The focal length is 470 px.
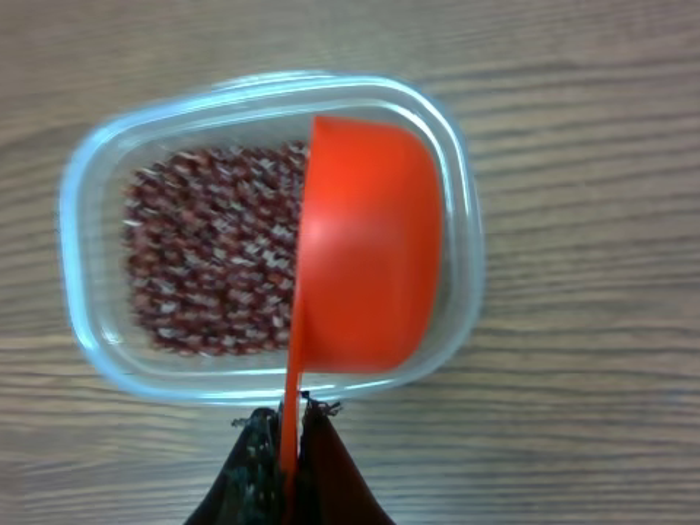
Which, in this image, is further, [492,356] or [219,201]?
[492,356]

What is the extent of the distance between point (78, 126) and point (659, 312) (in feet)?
1.032

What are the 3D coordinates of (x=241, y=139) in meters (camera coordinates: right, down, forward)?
(-0.046, -0.052, 0.197)

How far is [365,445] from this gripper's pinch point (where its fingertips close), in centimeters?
16.3

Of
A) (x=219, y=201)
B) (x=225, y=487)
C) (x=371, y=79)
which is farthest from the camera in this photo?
(x=219, y=201)

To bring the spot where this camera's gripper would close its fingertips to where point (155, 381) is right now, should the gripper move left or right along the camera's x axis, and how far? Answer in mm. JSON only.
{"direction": "left", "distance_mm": 65}

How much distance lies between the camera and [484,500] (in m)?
0.243

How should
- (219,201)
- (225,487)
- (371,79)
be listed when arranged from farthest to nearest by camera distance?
(219,201) > (371,79) > (225,487)

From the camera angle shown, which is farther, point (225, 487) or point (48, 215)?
point (48, 215)

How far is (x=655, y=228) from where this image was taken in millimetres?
238

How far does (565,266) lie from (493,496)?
11.9cm

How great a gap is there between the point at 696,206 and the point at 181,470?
289 millimetres

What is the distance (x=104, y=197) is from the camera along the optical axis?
7.41 inches

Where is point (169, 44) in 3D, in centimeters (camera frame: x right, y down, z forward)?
(-9.8, -11.9, 24.7)

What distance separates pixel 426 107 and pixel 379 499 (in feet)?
0.630

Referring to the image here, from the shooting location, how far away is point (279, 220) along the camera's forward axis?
0.202 meters

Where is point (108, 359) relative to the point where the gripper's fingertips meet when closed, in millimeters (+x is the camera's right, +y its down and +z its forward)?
(-84, 3, 81)

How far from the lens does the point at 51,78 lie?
0.820ft

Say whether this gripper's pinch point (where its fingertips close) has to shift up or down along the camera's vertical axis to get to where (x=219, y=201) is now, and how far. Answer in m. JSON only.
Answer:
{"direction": "up", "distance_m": 0.061}

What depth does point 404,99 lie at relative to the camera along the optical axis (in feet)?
0.559

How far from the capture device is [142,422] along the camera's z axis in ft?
0.821

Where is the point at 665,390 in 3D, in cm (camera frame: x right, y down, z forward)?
(14.8, 6.0, 23.9)

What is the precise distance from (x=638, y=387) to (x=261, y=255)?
0.189 meters

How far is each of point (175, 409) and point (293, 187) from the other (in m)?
0.141

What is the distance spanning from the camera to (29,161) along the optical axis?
0.251 meters

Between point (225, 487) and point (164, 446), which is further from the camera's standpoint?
point (164, 446)

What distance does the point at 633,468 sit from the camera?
9.44 inches
